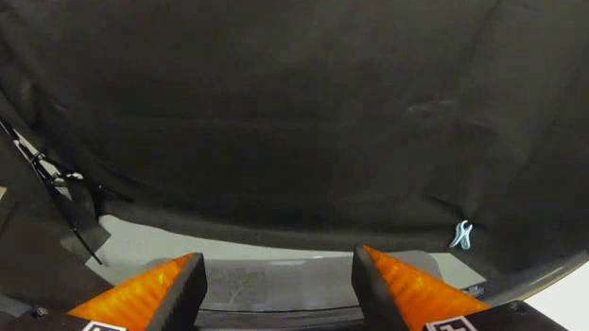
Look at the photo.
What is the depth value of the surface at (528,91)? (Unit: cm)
Somewhere near 62.2 centimetres.

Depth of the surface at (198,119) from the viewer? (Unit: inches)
The depth is 26.3 inches.

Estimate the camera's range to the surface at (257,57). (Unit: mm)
Around 555 millimetres.

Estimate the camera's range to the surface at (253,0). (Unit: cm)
It's roughly 46.7 centimetres from the lens.

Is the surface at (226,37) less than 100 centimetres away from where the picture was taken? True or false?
true

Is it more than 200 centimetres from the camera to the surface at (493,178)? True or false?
false

